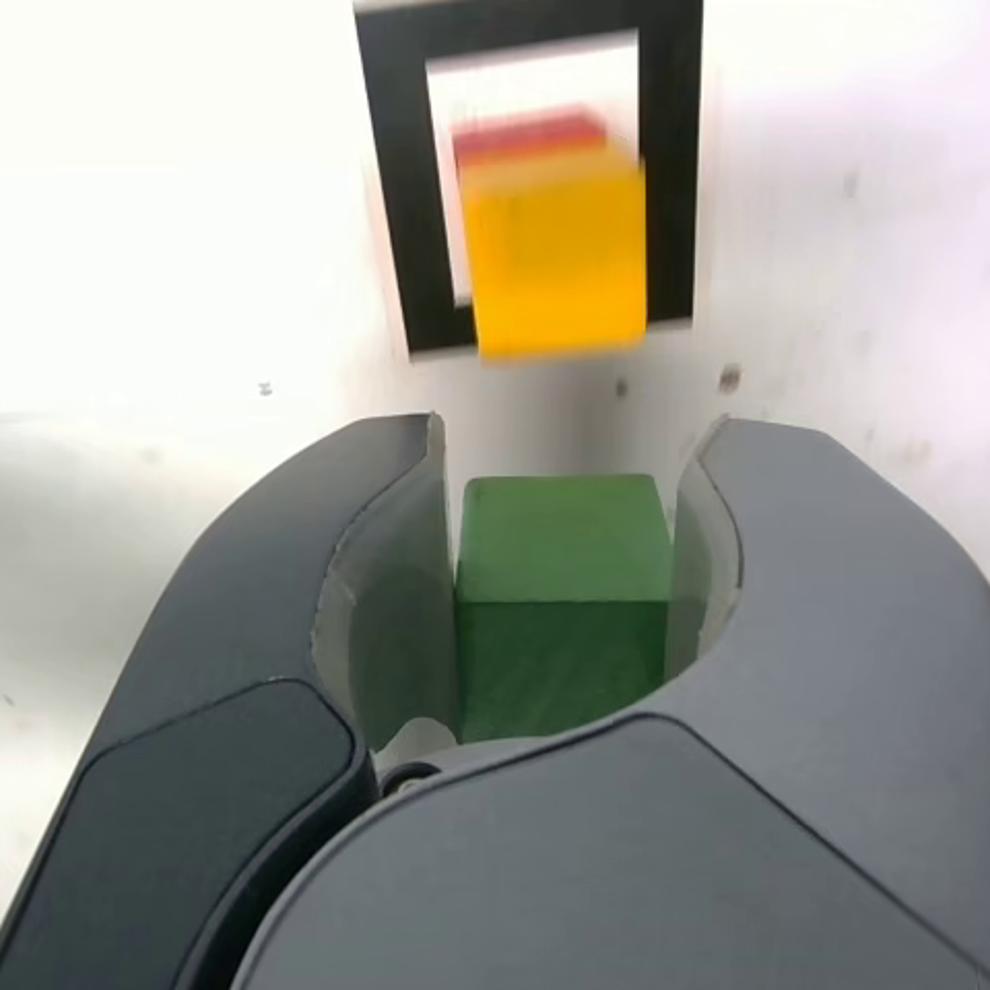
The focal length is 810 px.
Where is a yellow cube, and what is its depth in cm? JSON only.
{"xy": [557, 258], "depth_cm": 18.1}
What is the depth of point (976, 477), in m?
0.306
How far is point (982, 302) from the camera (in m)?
0.270
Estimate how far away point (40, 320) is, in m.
0.271
